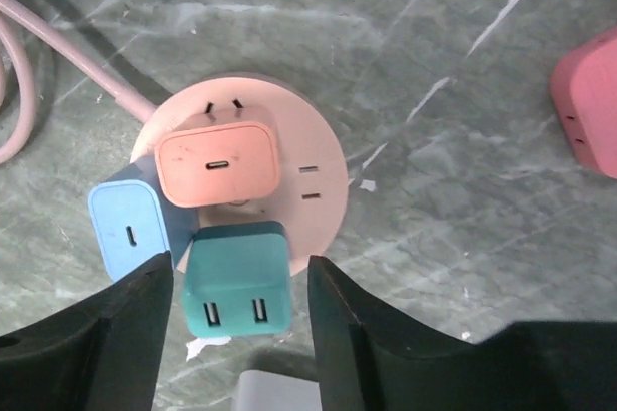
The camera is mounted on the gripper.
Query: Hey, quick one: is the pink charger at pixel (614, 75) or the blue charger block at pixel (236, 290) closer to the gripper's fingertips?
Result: The blue charger block
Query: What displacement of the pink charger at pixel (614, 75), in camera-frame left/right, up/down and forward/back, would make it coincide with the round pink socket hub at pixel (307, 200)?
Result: Left: 132mm, down: 54mm and forward: 13mm
